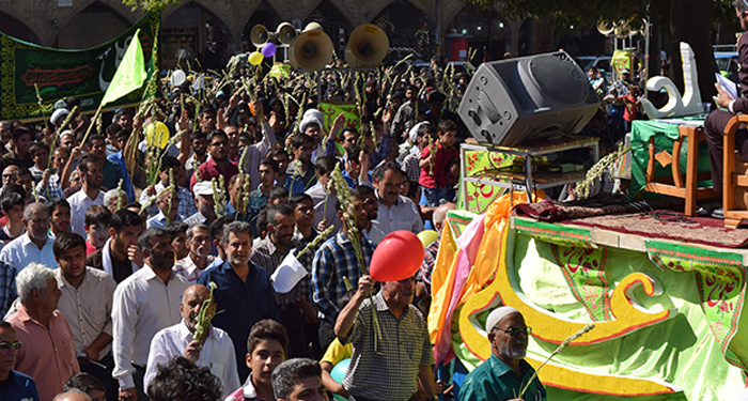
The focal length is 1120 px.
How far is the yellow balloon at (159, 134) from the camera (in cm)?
1041.4
